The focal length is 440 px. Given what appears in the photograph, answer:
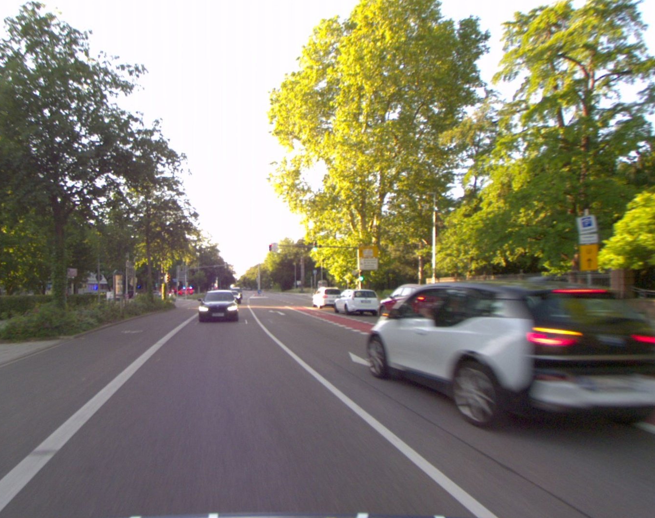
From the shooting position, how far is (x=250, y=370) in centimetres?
863

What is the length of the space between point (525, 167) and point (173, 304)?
26.9 meters

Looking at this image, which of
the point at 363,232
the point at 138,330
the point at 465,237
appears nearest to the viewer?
the point at 138,330

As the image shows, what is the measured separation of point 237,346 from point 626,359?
9.34 meters

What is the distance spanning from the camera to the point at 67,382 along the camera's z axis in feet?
23.2

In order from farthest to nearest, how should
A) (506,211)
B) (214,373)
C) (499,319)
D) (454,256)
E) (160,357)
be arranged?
(454,256) > (506,211) > (160,357) > (214,373) > (499,319)

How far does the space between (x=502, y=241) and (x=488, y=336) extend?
79.1 feet

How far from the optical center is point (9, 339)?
465 inches

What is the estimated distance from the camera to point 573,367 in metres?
4.07

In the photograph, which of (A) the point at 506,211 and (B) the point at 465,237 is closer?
(A) the point at 506,211

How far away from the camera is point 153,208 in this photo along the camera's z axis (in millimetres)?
31848

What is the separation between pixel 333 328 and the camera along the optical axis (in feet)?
57.8

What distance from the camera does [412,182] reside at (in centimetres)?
4209

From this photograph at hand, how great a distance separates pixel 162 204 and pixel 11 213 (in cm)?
1769

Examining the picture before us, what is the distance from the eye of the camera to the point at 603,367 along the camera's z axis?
13.2ft

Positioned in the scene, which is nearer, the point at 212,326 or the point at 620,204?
the point at 212,326

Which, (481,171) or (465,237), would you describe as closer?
(465,237)

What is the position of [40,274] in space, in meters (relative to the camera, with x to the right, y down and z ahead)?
(-18.40, 0.87, 24.81)

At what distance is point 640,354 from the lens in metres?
4.16

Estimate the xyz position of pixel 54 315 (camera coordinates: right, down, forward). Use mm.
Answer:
(-9363, 1881, 13307)

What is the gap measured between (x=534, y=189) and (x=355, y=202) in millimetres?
21322

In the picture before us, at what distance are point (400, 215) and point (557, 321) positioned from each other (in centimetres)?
4019

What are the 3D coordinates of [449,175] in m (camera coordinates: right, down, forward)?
(8.72, -6.36, 38.89)
